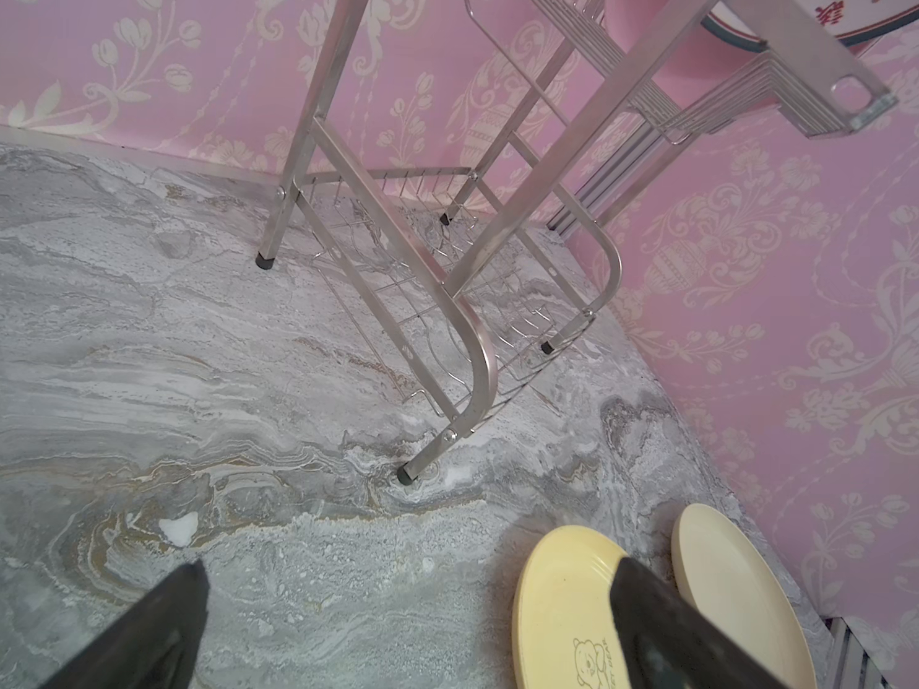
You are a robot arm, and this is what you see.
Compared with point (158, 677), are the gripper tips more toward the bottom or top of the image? The gripper tips are closer to the top edge than point (158, 677).
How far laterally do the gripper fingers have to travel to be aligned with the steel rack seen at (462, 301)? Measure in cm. It's 3.6 centimeters to the right.
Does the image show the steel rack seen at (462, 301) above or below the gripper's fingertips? The steel rack seen at (462, 301) appears above the gripper's fingertips in the image.
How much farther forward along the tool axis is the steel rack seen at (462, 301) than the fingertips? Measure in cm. Estimated 18.3 centimeters.
